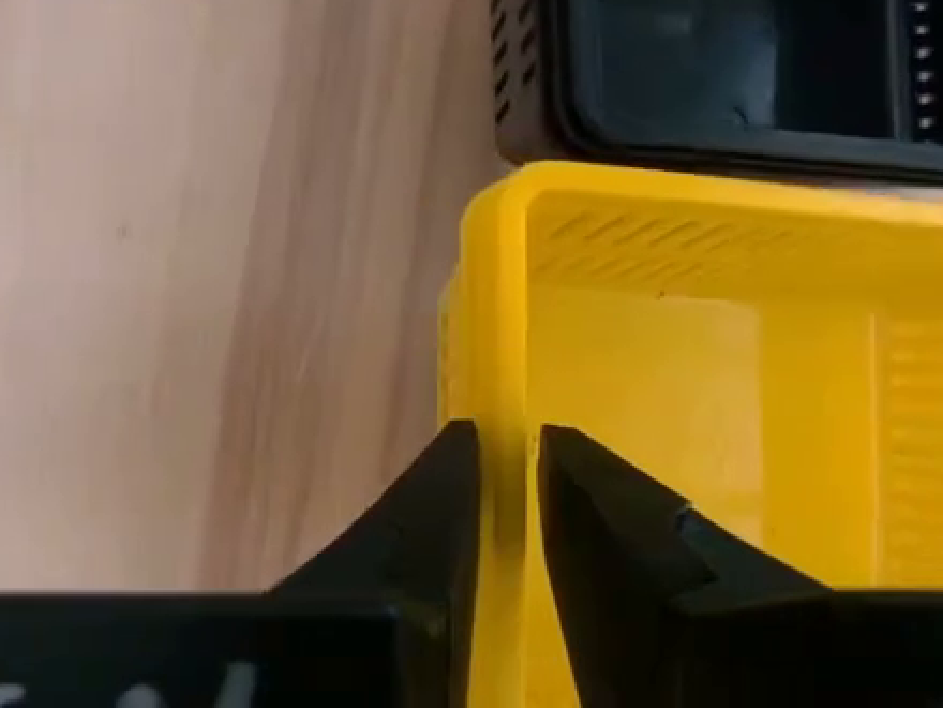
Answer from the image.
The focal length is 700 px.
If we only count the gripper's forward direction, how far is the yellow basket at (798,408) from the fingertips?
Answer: 3.3 inches
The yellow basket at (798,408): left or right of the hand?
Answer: right
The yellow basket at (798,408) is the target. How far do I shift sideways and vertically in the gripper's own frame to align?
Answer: right by 3.5 inches, down by 1.5 inches
